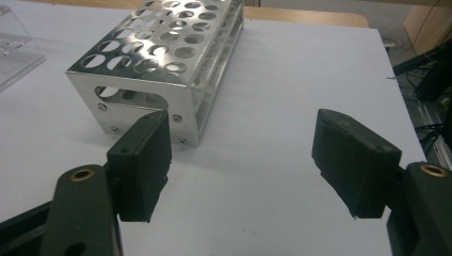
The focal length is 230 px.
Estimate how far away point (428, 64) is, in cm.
111.4
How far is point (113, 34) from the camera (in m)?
0.219
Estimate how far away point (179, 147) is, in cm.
22.0
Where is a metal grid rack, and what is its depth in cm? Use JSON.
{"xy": [151, 69], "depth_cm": 17.8}
